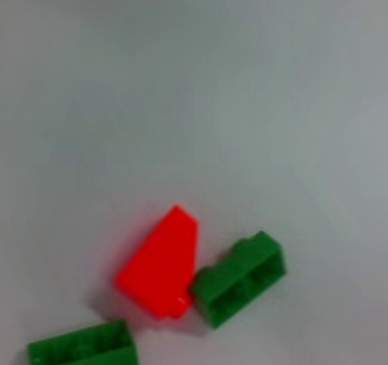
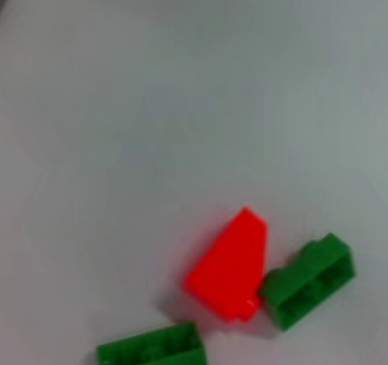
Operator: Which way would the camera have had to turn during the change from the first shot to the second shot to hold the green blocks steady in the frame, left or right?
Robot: right
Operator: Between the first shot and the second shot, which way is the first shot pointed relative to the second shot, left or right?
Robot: right
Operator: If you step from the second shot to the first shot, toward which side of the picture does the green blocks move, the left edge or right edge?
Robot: left edge
